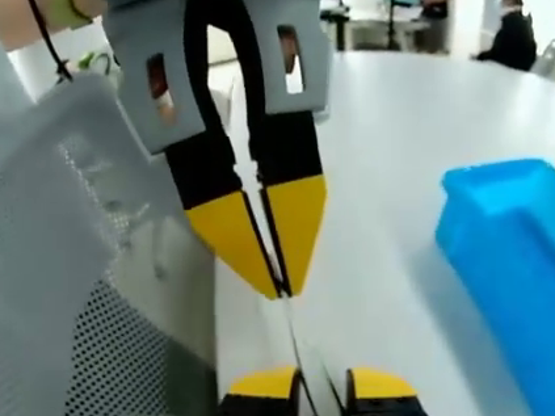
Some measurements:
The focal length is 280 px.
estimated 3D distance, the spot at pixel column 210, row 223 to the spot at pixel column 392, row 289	12.1 centimeters
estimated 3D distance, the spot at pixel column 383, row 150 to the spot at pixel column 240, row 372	24.1 centimeters
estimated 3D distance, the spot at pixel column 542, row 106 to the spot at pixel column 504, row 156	37.1 centimeters
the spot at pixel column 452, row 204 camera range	14.8 centimeters
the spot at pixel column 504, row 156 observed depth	24.5 centimeters
